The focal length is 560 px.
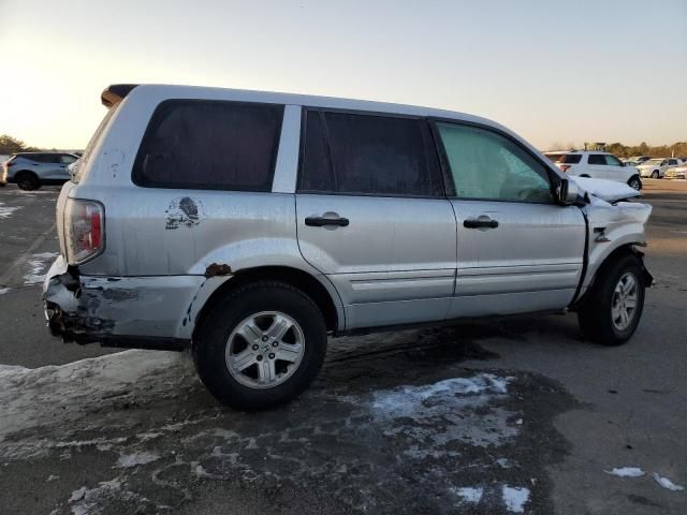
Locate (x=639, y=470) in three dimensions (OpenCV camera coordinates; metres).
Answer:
(1.50, 1.08, 2.82)

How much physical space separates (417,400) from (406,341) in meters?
1.28

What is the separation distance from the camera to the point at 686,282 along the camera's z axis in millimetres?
7371

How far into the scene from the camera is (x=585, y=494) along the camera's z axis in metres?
2.61

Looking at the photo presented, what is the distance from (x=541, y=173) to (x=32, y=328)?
15.3 feet

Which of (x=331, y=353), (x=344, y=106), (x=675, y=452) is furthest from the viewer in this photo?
(x=331, y=353)

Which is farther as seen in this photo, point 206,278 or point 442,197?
point 442,197

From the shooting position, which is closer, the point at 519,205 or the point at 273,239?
the point at 273,239

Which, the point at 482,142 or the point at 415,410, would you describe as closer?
the point at 415,410

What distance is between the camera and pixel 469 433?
3150 millimetres

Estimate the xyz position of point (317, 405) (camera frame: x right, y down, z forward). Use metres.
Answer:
(-0.17, 0.93, 3.52)

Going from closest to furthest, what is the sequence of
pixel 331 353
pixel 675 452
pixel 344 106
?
pixel 675 452 < pixel 344 106 < pixel 331 353

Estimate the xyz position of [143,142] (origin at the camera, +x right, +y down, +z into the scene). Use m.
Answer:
(-1.11, -0.64, 3.09)

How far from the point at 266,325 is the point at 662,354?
339 cm

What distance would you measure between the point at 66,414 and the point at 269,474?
1.48 metres

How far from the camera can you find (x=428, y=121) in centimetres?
391

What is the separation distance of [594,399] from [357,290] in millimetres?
1745

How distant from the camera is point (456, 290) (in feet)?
12.7

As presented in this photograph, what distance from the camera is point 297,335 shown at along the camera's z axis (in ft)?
11.1

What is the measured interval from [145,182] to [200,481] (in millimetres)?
1569

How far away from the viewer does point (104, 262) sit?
2.94m

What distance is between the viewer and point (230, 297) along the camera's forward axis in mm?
3189

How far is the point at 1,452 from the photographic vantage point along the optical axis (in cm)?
292
